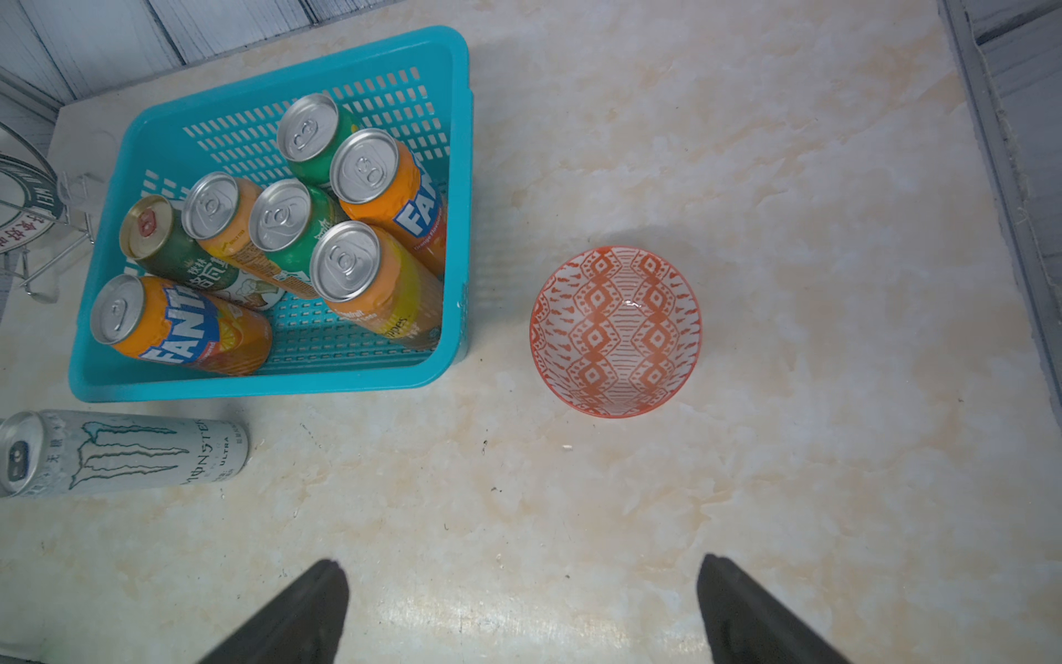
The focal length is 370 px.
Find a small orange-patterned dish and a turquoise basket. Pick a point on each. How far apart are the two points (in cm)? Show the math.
Small orange-patterned dish: pixel (617, 314), depth ≈ 29.7 cm
Turquoise basket: pixel (400, 79), depth ≈ 31.2 cm
Difference across the image ≈ 25.8 cm
Depth difference = 31.2 - 29.7 = 1.5 cm
Total distance = √(difference across the image² + depth difference²) = √(25.8² + 1.5²) = 25.8 cm
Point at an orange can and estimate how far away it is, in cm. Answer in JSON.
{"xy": [160, 321], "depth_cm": 28.7}
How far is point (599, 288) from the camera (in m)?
0.29
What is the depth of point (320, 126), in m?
0.27
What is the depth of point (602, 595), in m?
0.28
